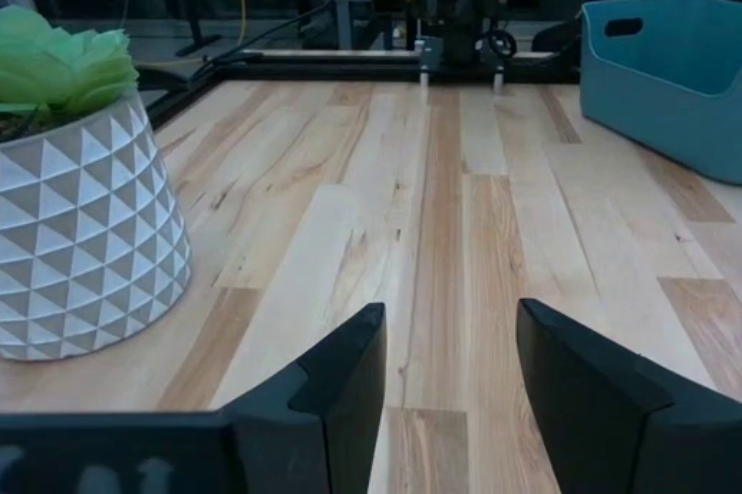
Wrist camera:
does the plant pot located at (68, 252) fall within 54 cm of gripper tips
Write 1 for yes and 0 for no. 1
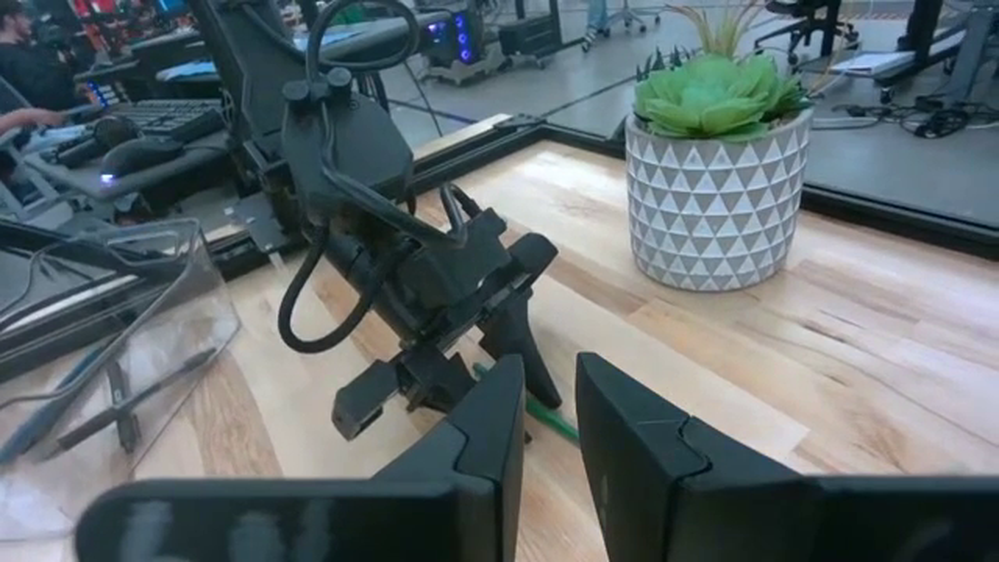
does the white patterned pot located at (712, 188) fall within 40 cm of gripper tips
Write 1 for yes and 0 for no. 1
